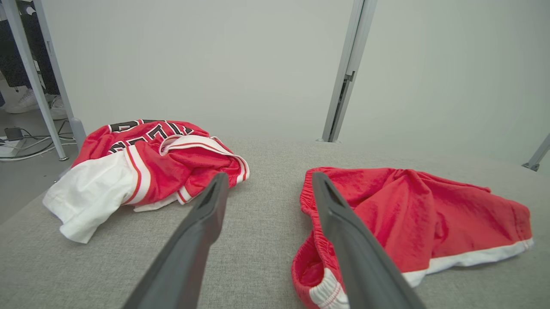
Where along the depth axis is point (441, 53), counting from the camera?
696 millimeters.
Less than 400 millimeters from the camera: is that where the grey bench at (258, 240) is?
Yes.
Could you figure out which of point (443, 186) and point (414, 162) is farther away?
Point (414, 162).
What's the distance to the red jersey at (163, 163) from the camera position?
245 millimeters.
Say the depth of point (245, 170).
282 millimeters.
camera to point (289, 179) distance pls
323 millimeters.
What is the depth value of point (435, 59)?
705 millimeters.
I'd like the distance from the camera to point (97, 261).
188 millimeters.
